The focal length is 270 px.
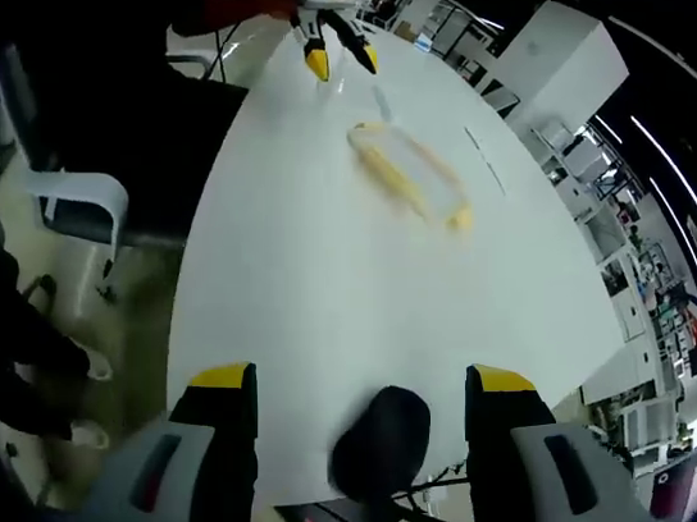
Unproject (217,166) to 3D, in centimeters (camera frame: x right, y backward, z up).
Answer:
(-14.4, -25.7, 10.1)

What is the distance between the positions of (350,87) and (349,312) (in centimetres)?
50.5

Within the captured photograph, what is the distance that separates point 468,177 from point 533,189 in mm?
415

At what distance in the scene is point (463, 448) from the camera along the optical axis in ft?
0.652

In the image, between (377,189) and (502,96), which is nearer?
(377,189)

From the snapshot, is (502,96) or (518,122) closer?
(502,96)

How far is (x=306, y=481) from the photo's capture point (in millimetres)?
145

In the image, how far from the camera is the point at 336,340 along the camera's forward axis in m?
0.217

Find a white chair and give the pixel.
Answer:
[77,215]

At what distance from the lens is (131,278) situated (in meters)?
0.745

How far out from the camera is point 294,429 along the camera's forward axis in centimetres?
16.6

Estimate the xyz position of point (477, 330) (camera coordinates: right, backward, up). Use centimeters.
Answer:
(15.0, -28.5, -8.3)

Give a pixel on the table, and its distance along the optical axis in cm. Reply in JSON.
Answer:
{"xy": [308, 273], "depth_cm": 24.0}

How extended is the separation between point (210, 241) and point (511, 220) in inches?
20.98

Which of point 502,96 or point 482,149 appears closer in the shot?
point 482,149

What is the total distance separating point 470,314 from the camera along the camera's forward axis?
0.294 m

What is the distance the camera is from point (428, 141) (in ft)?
1.650

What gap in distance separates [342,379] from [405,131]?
466 mm

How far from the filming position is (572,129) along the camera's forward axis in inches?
91.10
